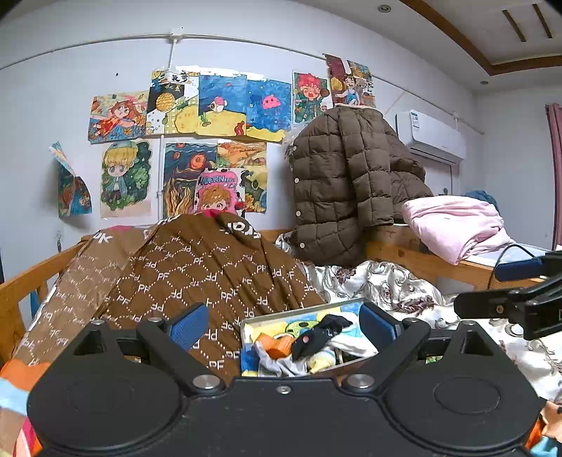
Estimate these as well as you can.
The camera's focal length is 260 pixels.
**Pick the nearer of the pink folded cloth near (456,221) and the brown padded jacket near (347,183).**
pink folded cloth

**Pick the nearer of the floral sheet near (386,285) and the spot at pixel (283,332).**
spot at pixel (283,332)

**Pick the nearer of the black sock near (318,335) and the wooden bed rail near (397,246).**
black sock

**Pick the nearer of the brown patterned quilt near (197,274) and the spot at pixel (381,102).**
brown patterned quilt near (197,274)

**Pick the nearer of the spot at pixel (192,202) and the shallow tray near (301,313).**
shallow tray near (301,313)

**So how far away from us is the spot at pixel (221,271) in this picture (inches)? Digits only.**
30.3

